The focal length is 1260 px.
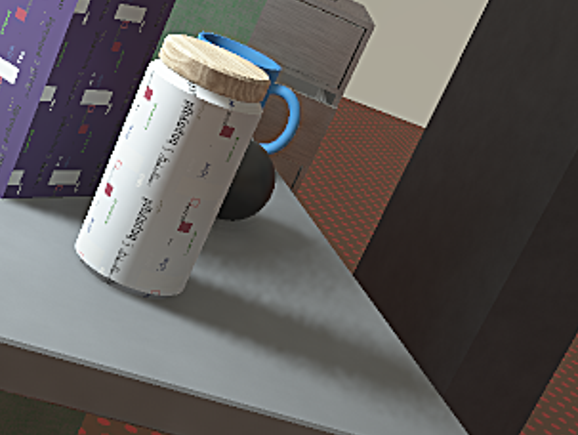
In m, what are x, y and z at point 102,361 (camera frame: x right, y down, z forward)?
(-0.099, 0.076, 0.661)

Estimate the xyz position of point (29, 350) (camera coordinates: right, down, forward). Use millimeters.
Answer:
(-133, 68, 641)

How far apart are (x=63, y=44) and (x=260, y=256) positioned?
0.238m

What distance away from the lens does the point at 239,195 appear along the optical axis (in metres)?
0.954

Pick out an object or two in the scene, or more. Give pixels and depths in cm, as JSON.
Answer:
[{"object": "box", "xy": [58, 63], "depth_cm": 79.7}, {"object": "jar", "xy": [172, 166], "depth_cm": 73.6}]

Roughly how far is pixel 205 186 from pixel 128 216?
0.049 m

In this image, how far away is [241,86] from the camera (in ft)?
2.398

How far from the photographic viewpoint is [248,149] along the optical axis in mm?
961

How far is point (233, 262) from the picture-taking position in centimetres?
90.6

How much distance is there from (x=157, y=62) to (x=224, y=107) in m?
0.054

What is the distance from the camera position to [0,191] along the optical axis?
2.686ft

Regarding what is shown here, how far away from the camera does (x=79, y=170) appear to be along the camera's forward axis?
875mm

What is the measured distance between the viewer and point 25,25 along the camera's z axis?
2.637ft

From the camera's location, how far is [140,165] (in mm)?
741
